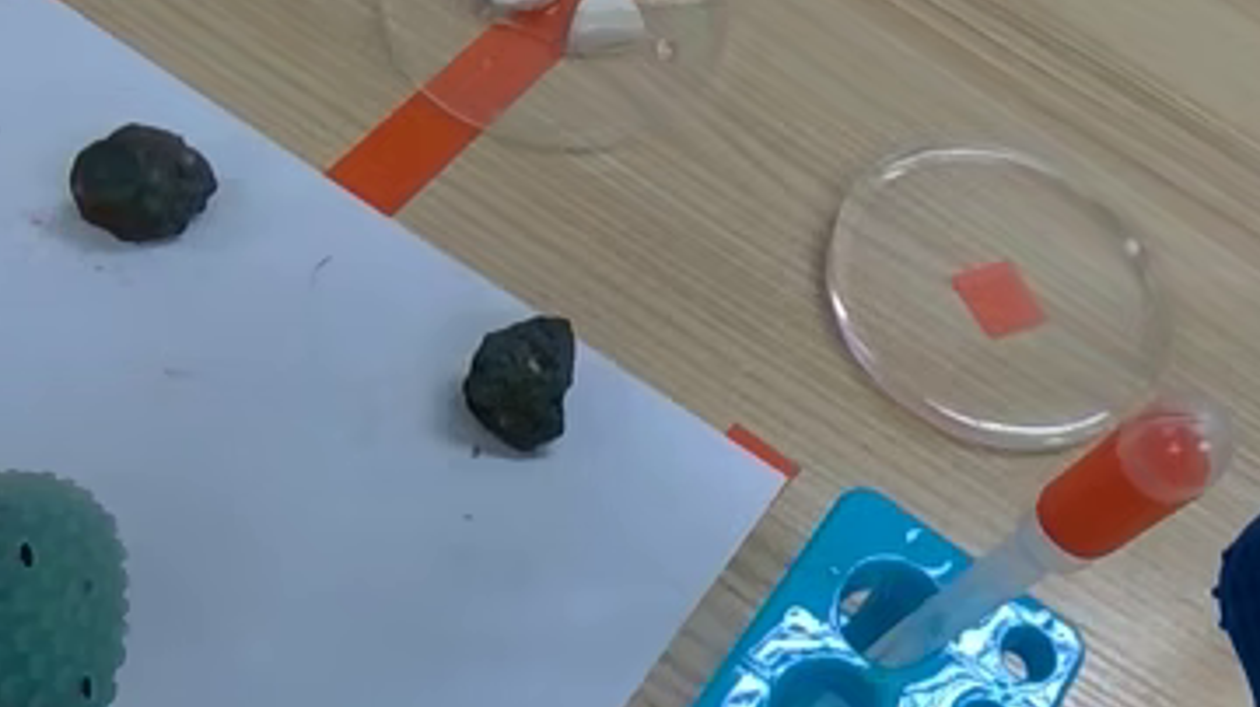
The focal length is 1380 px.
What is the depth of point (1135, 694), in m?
0.314
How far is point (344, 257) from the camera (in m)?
0.317
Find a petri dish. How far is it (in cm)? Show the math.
Pixel: (999, 295)
Opposite edges: (831, 241), (1167, 353)
Size in the image = √((1167 - 831)² + (353 - 241)²) = 354 px
Real size ≈ 9.3 cm
Depth = focal length · real size / size in the image = 1380 · 9.3 / 354 = 36.3 cm
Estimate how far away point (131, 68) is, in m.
0.326
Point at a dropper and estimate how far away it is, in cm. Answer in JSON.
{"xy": [1170, 453], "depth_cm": 15.0}
